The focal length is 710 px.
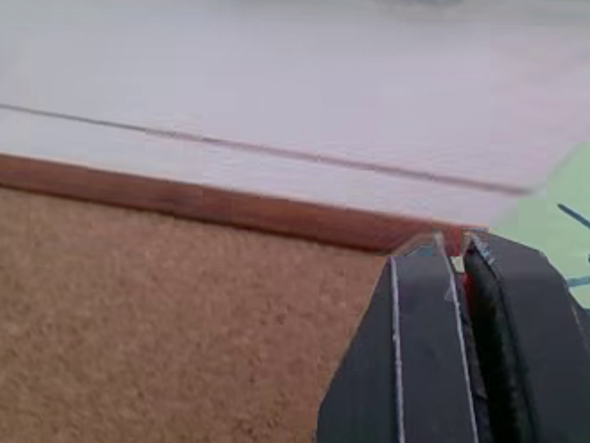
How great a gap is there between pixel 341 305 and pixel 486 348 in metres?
0.129

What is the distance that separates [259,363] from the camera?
18.5 centimetres

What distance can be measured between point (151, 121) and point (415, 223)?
0.524 ft

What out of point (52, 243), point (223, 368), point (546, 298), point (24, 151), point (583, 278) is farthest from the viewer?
point (24, 151)

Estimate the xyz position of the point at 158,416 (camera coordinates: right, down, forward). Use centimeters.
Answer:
(-3.2, 4.7, 17.4)

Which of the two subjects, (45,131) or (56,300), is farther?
(45,131)

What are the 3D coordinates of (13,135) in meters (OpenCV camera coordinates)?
(-0.127, -0.039, 0.336)

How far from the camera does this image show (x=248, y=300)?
0.672 ft

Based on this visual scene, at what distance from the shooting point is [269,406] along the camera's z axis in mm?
173

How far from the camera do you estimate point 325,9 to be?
0.436 m

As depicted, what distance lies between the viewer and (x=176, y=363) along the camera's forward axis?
0.188m

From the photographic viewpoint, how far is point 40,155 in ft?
1.049

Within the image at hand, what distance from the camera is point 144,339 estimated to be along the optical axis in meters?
0.197

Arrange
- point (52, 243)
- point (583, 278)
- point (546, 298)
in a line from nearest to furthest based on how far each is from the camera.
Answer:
point (546, 298) → point (583, 278) → point (52, 243)

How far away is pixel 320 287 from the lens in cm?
20.6

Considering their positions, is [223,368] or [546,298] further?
[223,368]

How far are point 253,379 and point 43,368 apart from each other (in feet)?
0.185

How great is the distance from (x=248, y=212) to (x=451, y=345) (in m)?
0.173

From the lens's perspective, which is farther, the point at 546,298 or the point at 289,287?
the point at 289,287

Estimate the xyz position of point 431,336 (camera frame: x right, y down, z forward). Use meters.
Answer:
(0.014, 0.011, 0.069)

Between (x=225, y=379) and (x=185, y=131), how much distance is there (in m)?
0.164

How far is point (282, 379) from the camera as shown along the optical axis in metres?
0.179

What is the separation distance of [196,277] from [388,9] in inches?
10.60
